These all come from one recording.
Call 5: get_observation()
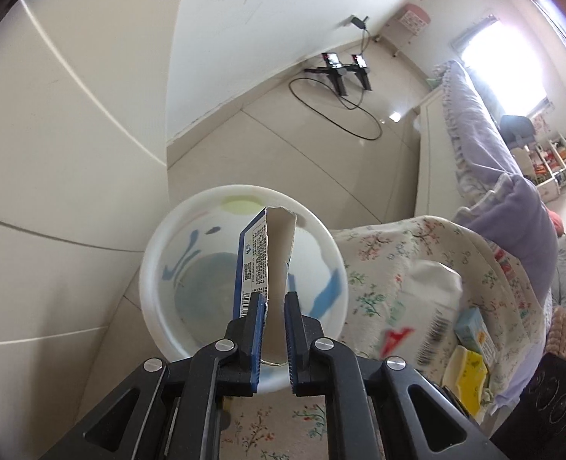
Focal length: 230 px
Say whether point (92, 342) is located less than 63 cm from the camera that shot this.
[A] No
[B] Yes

[B] Yes

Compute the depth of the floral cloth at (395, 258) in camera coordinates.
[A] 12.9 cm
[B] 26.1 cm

[B] 26.1 cm

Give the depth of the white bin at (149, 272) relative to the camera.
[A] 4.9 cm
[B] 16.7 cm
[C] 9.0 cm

[B] 16.7 cm

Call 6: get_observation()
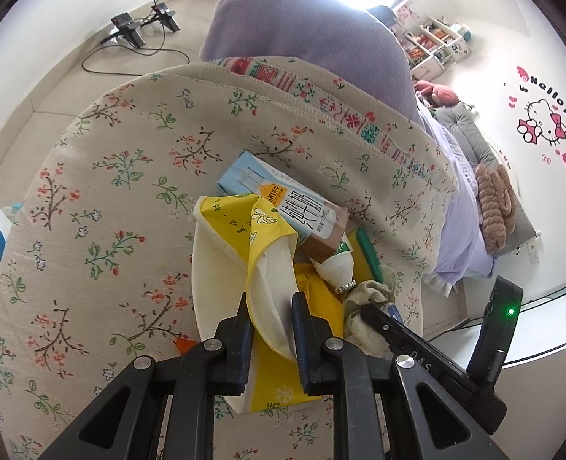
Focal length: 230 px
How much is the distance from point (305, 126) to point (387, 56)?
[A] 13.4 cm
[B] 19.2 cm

[A] 13.4 cm

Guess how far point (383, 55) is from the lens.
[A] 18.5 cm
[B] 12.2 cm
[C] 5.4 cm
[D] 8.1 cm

[A] 18.5 cm

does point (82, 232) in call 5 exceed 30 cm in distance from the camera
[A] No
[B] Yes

[A] No

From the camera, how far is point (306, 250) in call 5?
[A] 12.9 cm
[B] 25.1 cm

[B] 25.1 cm

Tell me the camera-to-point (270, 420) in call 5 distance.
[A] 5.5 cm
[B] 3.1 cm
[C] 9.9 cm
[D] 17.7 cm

[D] 17.7 cm

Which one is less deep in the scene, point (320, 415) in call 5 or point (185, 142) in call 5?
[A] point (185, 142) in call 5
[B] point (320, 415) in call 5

[B] point (320, 415) in call 5

